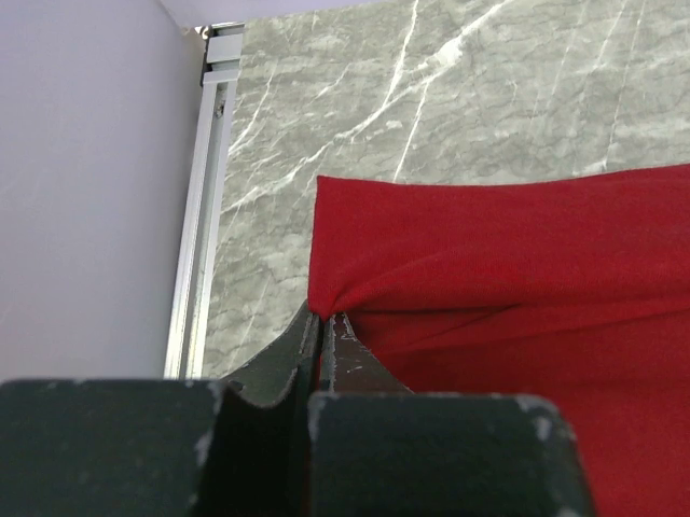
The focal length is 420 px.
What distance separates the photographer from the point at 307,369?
0.284 feet

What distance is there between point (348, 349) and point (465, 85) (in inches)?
7.63

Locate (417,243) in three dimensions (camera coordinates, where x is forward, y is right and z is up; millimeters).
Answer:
(169, 30, 7)

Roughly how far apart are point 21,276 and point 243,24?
0.218 m

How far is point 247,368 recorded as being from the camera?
86 millimetres

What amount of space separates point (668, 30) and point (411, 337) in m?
0.212

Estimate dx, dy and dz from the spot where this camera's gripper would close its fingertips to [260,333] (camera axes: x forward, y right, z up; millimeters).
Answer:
(77, -39, -21)

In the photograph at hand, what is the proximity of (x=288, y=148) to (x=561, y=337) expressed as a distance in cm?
17.6

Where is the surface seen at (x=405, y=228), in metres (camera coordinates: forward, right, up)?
(0.176, 0.026, 0.013)

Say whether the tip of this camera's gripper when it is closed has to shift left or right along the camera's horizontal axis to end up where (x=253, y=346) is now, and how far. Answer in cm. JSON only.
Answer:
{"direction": "left", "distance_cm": 4.2}

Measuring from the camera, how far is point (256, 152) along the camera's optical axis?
0.255 metres

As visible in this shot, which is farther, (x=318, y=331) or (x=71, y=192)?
(x=71, y=192)

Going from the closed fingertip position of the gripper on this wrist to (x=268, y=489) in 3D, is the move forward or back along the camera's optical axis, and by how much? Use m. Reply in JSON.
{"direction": "back", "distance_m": 0.092}

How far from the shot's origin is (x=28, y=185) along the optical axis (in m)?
0.192

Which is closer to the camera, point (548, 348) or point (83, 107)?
point (548, 348)

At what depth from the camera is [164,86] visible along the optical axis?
0.941ft

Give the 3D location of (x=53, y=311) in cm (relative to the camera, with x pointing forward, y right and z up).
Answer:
(20.3, -14.1, -2.5)

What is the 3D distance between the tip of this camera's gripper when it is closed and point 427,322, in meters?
0.050

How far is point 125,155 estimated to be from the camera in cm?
25.1

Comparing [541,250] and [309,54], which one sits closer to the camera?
[541,250]

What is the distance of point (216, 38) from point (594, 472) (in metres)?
0.347

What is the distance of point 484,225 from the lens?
0.176 m

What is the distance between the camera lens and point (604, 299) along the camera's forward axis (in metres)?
0.171

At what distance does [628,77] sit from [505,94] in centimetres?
6.1

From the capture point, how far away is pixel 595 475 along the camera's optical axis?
0.175 meters

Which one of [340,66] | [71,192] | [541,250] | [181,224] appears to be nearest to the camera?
[541,250]

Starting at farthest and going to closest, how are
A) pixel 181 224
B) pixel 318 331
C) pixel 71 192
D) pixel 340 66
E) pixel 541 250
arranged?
pixel 181 224
pixel 340 66
pixel 71 192
pixel 541 250
pixel 318 331
